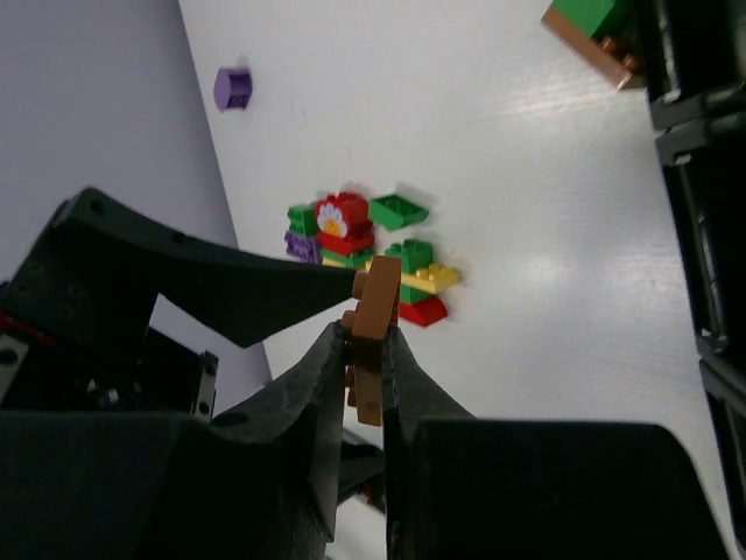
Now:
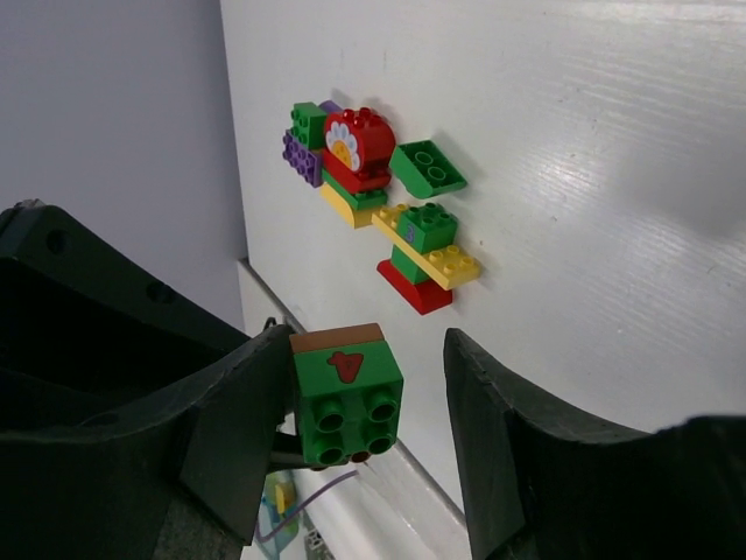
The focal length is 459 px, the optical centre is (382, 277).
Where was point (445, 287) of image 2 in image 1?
[433, 291]
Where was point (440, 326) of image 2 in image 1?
[444, 343]
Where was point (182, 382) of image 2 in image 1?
on the gripper
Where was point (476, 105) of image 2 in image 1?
[418, 153]
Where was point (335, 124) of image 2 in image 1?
[322, 207]
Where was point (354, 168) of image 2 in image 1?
[344, 234]
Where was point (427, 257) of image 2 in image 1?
[414, 275]
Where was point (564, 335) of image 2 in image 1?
[534, 292]
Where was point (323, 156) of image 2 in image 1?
[318, 238]
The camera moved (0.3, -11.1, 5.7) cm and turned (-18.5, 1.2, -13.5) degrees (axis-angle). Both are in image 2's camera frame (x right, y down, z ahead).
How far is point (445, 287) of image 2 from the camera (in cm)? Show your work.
Same point in image 1: (433, 291)
Lens distortion: small
Corrected for the turn = (433, 291) rotated by (18.5, -1.2, 13.5) degrees = (438, 152)
Parallax in y = 152 - 287 = -135 px
Pixels from centre = 152 - 277 = -125 px
Depth = (focal length × move down - pixels from centre × move ahead) / parallax = (459 × (-11.1) - (-125) × 5.7) / (-135) = (-5094.9 - (-712.5)) / (-135) = -4382.4 / (-135) = 32.5 cm
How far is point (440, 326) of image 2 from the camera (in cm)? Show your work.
Same point in image 1: (444, 343)
Lens distortion: small
Corrected for the turn = (444, 343) rotated by (18.5, -1.2, 13.5) degrees = (435, 206)
Parallax in y = 206 - 326 = -120 px
Pixels from centre = 206 - 277 = -71 px
Depth = (focal length × move down - pixels from centre × move ahead) / parallax = (459 × (-11.1) - (-71) × 5.7) / (-120) = (-5094.9 - (-404.7)) / (-120) = -4690.2 / (-120) = 39.1 cm
